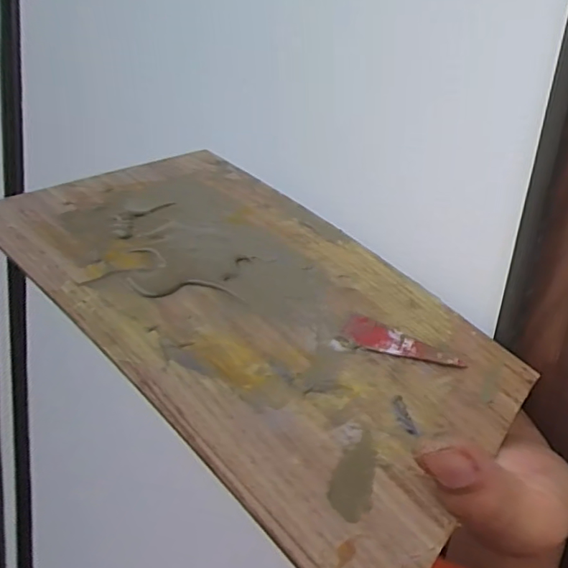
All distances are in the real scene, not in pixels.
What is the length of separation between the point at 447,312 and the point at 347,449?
0.106 metres

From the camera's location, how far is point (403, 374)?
23.4 cm

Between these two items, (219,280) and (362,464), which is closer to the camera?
(362,464)

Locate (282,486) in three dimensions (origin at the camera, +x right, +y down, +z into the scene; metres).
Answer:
(-0.001, 0.068, 0.183)

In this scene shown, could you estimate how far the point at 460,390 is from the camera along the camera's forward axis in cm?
23.7

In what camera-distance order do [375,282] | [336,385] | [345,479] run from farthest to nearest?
[375,282], [336,385], [345,479]

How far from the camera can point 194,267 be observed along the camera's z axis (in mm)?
254

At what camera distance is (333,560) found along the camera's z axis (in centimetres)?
17.0

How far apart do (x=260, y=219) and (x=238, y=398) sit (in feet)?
0.399

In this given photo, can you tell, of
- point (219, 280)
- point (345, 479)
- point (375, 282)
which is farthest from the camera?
point (375, 282)

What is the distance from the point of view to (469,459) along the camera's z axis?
174 millimetres

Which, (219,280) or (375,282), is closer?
(219,280)

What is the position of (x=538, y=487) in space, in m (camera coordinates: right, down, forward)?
(0.095, 0.076, 0.202)

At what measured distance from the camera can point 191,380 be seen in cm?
20.6

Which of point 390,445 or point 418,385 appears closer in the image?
point 390,445

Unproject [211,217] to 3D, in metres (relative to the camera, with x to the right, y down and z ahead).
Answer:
(-0.039, -0.035, 0.291)

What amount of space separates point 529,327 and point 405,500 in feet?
0.414

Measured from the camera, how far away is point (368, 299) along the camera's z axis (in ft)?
0.878

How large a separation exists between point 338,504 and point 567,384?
144 millimetres

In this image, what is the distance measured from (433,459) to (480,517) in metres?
0.029

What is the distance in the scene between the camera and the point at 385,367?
23.4 cm

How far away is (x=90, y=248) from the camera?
249 millimetres

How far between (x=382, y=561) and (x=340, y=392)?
0.064 meters
